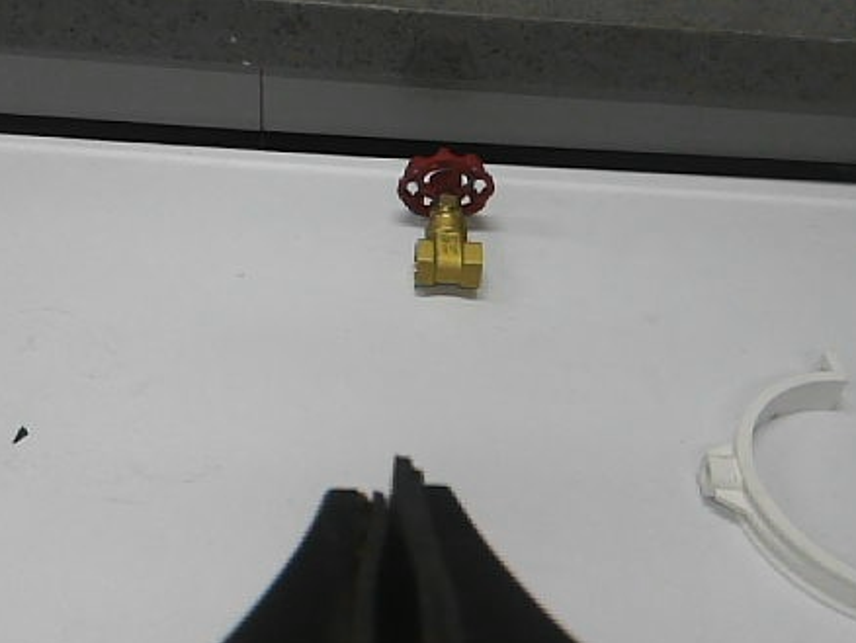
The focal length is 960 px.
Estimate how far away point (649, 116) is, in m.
0.566
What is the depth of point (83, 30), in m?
0.525
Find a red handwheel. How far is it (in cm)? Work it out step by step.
Location: (446, 172)
Edges: (399, 184), (491, 180)
Size in the image = sqrt((491 - 399)^2 + (184 - 180)^2) = 92 px
Physical size ≈ 5.0 cm
Distance from the camera = focal length * physical size / size in the image = 960 * 5.0 / 92 = 52.2 cm
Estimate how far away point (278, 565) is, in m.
0.372
